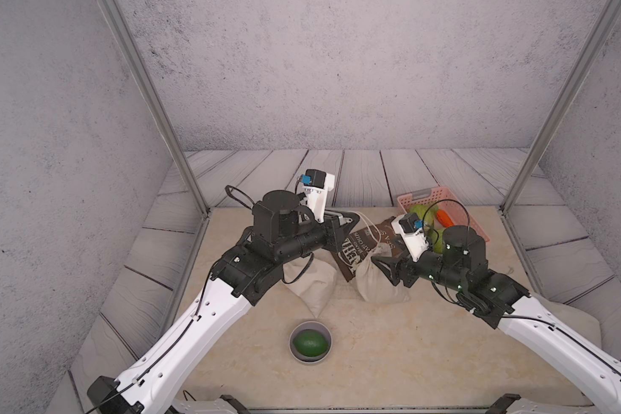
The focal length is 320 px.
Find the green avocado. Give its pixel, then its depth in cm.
(312, 343), 82.7 cm
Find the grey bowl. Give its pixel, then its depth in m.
(312, 342), 0.827 m
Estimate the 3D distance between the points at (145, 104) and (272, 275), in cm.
76.3
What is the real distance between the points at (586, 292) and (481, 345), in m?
0.326
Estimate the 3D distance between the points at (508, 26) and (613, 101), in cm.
31.9
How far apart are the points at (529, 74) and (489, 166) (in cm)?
31.9
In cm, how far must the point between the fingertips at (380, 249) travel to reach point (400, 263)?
10.2
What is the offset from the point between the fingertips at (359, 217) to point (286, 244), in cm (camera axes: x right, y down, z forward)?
-12.6, 5.0, -11.8
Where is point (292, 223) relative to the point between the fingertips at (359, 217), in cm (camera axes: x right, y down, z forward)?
-11.3, 1.6, -15.3
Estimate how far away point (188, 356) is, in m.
0.414
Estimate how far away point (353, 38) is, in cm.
83.0
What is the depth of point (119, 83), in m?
0.806
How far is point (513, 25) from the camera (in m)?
0.808
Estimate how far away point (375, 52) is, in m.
0.853
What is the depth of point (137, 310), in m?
0.862
